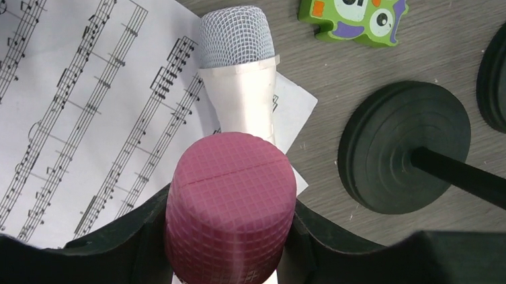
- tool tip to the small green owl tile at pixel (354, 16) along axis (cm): 10.6
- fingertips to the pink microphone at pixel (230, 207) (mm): 74
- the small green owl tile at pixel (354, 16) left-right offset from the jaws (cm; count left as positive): -8.4
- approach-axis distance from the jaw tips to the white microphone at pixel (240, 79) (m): 0.050
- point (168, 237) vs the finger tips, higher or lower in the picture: lower
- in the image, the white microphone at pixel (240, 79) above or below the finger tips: above
